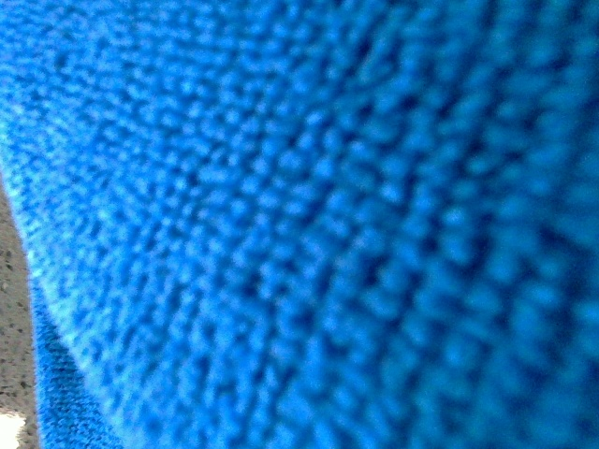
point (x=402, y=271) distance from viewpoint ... 3 centimetres.
